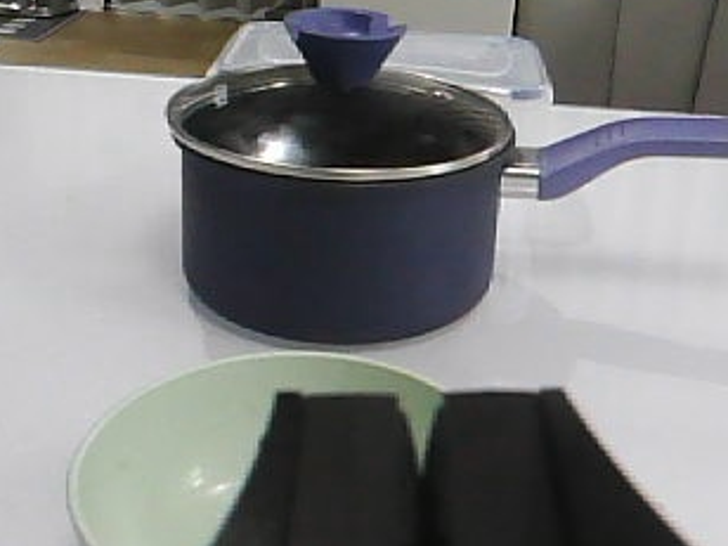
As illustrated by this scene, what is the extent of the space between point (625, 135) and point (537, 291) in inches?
3.93

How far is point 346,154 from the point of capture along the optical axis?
0.545 meters

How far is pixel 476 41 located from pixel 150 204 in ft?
0.834

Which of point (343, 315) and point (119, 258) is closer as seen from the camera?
point (343, 315)

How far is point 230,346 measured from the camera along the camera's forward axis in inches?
21.61

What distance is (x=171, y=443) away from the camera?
43.5 centimetres

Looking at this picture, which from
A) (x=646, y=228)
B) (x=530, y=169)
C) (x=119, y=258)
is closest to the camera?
(x=530, y=169)

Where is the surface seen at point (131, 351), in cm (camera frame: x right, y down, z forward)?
(-10.6, 3.5, 54.0)

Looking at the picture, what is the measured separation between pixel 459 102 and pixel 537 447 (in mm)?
502

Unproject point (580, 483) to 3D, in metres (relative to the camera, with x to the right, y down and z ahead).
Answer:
(0.018, 0.018, 0.101)

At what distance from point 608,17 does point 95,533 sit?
4.305 ft

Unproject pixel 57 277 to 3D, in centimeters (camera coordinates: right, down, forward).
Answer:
(-15.6, 0.2, 60.4)

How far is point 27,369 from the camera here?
1.717 feet

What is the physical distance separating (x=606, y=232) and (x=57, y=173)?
0.340 m

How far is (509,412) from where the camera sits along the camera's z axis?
11.3 cm

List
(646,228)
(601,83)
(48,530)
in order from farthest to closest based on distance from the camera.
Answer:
(601,83), (646,228), (48,530)

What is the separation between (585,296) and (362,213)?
0.158 metres

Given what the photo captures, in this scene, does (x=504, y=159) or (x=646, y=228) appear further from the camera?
(x=646, y=228)

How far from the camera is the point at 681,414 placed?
0.516 meters

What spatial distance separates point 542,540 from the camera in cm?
9.6

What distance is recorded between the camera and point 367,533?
93mm

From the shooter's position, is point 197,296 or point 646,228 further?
point 646,228

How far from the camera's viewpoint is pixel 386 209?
0.518 metres
